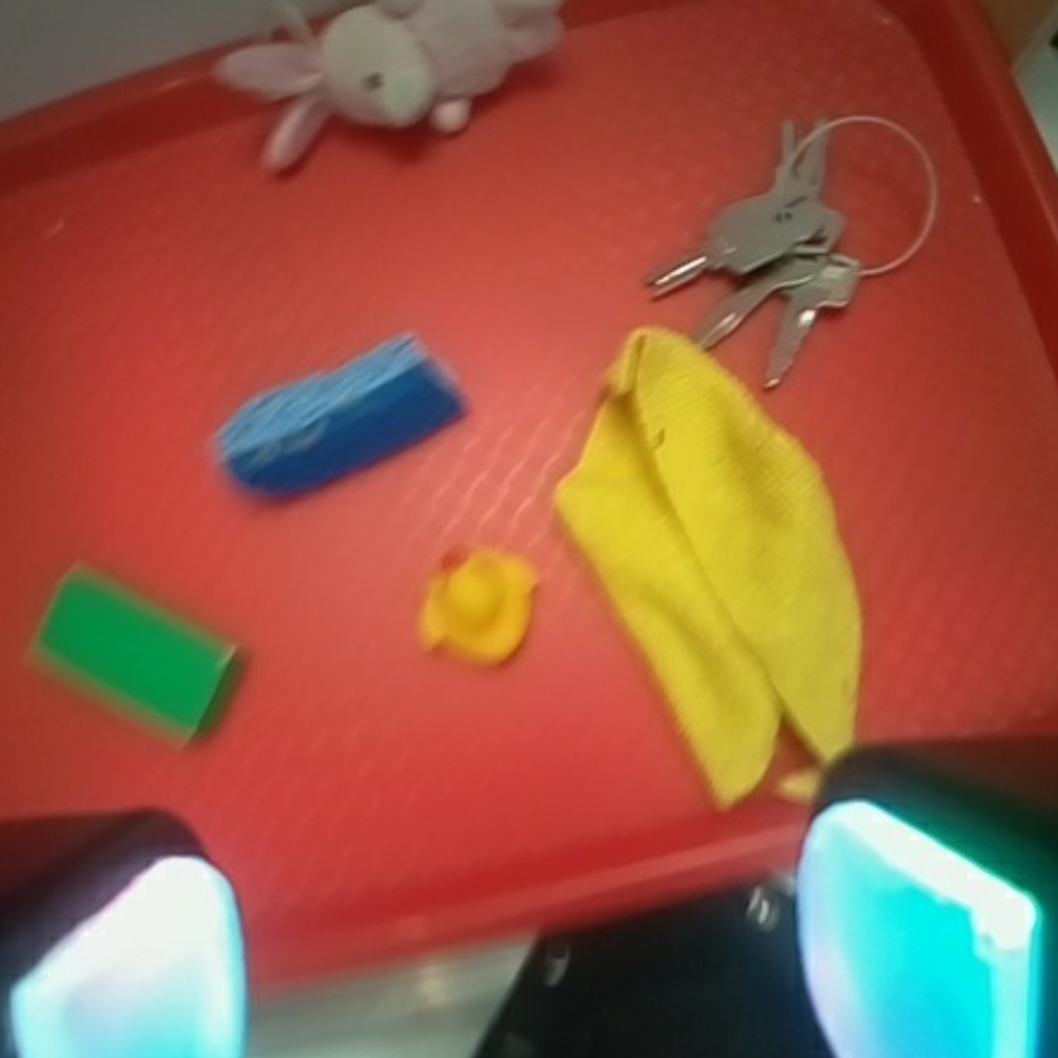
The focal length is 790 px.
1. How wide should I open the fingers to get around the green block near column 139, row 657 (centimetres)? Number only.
3.3
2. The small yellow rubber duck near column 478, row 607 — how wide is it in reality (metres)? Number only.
0.030
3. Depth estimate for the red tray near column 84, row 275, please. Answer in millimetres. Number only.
269
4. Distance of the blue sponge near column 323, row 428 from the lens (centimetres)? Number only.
23.0
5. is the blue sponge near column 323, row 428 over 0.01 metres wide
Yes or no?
Yes.
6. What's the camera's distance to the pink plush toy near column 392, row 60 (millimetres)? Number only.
241
